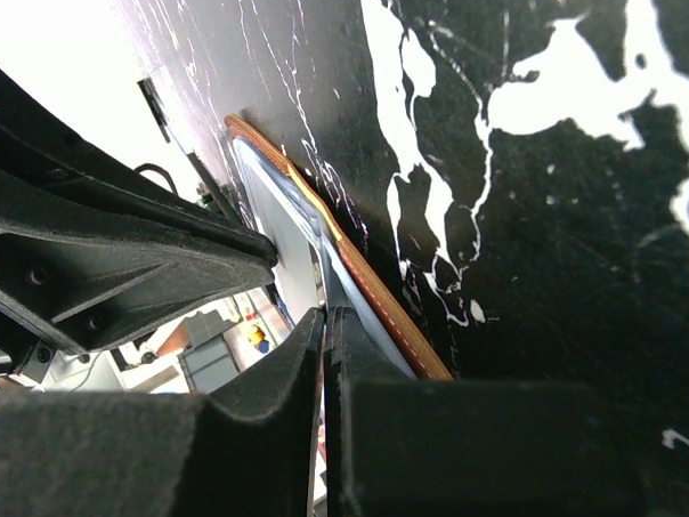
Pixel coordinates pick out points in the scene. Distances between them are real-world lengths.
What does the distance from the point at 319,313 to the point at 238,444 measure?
0.095 m

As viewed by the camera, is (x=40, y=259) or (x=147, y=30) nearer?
(x=40, y=259)

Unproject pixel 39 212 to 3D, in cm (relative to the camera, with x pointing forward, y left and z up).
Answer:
(13.7, 9.3, 1.4)

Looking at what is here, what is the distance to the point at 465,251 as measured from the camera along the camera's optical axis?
0.075m

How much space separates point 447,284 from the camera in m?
0.087

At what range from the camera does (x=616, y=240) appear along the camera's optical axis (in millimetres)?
47

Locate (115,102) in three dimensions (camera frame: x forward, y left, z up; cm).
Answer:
(60.1, 30.5, 20.9)

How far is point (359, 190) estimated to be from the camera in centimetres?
10.5

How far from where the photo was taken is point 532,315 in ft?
0.219

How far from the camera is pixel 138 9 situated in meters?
0.303

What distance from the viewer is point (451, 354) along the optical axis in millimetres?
102

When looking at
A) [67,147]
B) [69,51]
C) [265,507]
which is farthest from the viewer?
[69,51]

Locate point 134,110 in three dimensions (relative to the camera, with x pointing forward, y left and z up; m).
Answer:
(0.621, 0.290, 0.204)

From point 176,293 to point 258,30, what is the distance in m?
0.103

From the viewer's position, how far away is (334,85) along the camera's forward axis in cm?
9.0

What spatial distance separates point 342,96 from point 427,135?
0.027 metres

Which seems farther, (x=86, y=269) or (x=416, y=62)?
(x=86, y=269)

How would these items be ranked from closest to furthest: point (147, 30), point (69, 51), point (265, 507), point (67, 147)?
point (265, 507), point (67, 147), point (147, 30), point (69, 51)

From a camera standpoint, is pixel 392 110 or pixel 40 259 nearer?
pixel 392 110

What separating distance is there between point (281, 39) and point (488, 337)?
0.080m

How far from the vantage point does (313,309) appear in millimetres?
137

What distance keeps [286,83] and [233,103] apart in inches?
2.95

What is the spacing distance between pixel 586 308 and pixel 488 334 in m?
0.028
